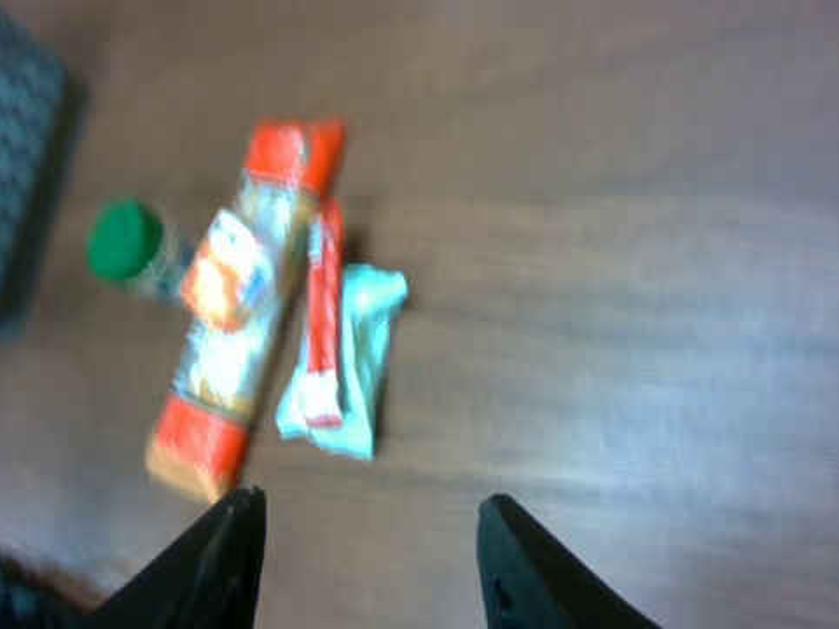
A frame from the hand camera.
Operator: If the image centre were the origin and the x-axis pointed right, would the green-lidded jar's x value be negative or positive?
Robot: negative
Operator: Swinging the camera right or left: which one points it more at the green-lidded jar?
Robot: left
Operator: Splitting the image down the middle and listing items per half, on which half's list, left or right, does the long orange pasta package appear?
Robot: left
